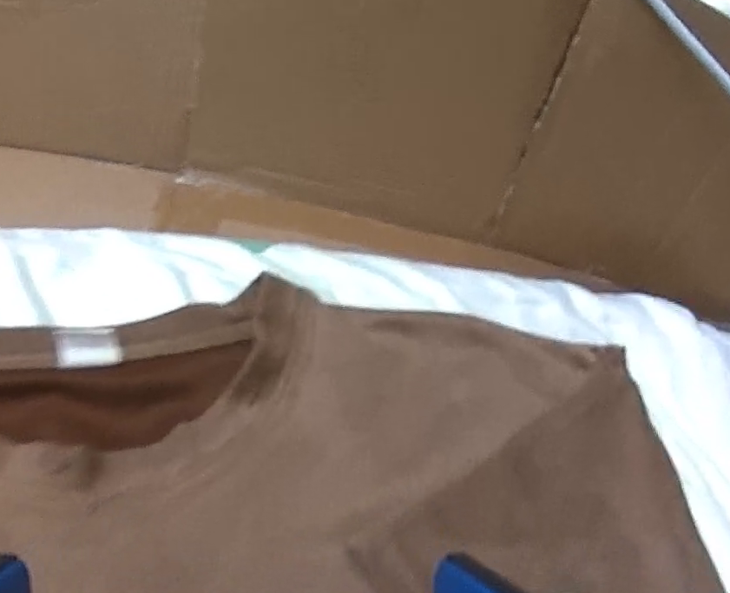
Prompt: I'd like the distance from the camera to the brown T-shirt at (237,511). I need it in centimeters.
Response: 22.1

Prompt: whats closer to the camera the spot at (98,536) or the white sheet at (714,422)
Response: spot at (98,536)

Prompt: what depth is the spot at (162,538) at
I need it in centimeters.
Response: 20.2

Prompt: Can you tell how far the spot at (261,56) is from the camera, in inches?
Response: 13.6

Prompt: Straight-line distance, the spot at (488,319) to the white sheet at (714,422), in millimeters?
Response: 154

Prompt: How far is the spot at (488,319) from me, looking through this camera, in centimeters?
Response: 33.7

